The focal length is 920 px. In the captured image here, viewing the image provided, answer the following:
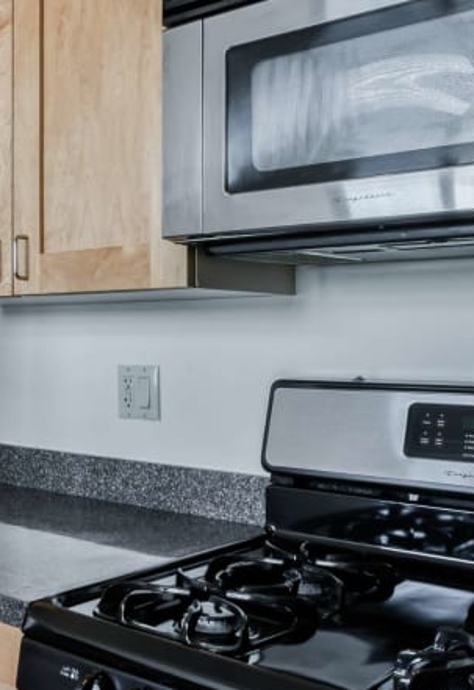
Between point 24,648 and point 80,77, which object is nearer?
point 24,648

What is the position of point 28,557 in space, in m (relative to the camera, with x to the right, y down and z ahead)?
(-0.33, 0.34, 1.49)

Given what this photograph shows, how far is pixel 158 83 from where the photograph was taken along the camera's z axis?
1.47 meters

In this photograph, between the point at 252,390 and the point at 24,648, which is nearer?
the point at 24,648

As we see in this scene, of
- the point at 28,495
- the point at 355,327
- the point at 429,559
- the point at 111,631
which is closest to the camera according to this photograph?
the point at 111,631

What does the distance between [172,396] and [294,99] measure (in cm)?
77

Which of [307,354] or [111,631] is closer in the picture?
[111,631]

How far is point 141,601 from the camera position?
3.92ft

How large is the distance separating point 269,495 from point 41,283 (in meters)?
0.56

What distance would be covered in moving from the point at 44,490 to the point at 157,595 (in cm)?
96

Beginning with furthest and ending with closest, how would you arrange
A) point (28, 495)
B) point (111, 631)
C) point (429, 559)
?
point (28, 495) → point (429, 559) → point (111, 631)

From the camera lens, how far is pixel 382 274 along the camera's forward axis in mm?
1544

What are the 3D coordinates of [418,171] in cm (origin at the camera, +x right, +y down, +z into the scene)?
(23, -22, 114)

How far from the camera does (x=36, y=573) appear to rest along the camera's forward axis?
55.1 inches

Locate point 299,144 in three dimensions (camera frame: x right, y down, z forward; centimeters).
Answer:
(9, -28, 127)

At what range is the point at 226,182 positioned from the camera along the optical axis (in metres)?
1.36

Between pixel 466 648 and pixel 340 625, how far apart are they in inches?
7.5

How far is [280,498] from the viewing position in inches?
60.6

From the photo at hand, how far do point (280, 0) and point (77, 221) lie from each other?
0.55 m

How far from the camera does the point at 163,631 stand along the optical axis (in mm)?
1095

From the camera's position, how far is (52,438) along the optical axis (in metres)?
2.13

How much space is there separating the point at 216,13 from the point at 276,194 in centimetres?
31

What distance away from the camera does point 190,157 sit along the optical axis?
55.2 inches
